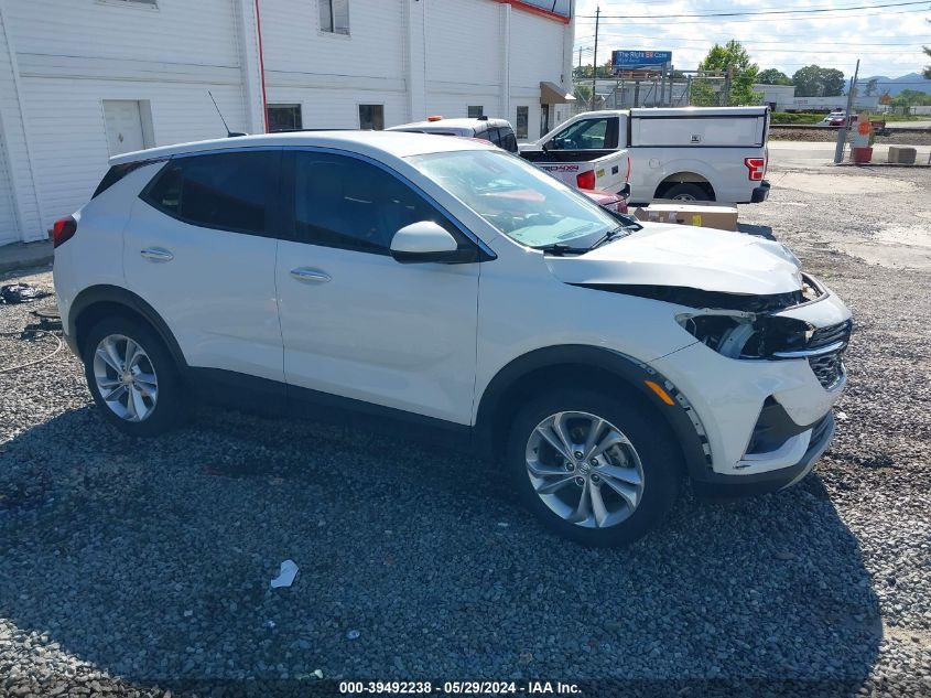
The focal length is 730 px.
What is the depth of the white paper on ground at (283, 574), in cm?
332.4
